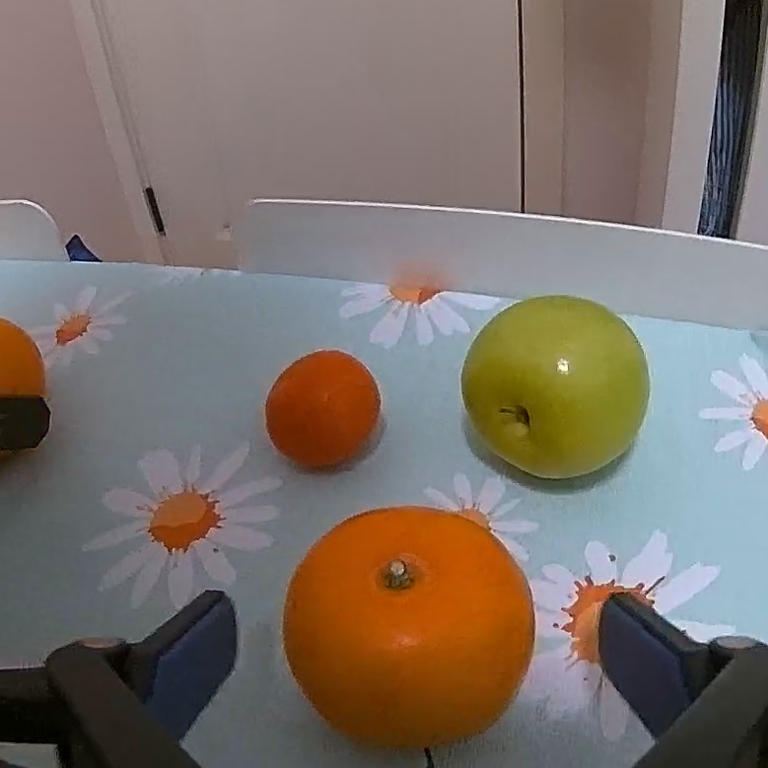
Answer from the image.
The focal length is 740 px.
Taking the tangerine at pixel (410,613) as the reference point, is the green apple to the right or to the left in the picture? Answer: right
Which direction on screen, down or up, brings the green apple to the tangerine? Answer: down
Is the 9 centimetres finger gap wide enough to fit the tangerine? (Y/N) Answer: Y
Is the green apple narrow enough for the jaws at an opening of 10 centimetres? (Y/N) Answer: Y
